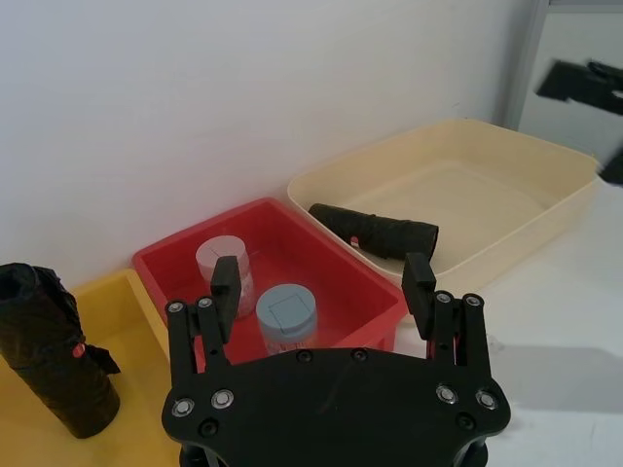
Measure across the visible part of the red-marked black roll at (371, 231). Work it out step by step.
True span ~ 4.5 cm
Edge pixels: (368, 251), (374, 215)
Span in the image = sqrt((374 - 368)**2 + (251 - 215)**2) = 36 px
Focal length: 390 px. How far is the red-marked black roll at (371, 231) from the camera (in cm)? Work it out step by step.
Distance = focal length * true span / span in the image = 390 * 4.5 / 36 = 48.8 cm
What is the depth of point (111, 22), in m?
0.316
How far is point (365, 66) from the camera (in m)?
0.530
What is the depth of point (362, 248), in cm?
48.2
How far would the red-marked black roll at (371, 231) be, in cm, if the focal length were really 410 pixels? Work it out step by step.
Distance = focal length * true span / span in the image = 410 * 4.5 / 36 = 51.2 cm
